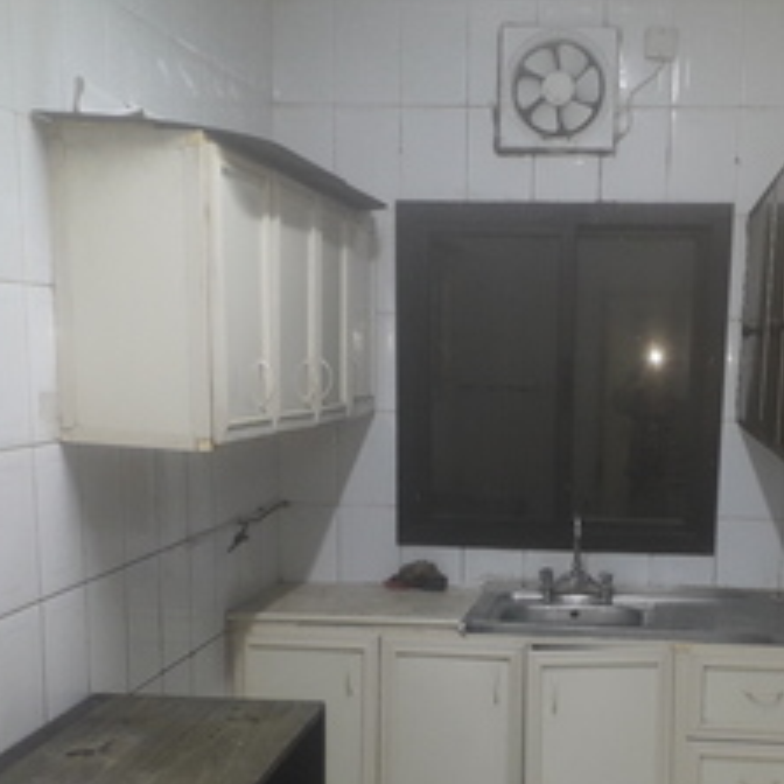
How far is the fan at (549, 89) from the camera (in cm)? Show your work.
Edges: (556, 25), (556, 153)
Actual size ≈ 37.5 cm
Size in the image = 153 − 25 = 128 px
Focal length ≈ 1250 px
Distance from the camera = focal length × actual size ÷ size in the image = 1250 × 37.5 ÷ 128 = 366.2 cm
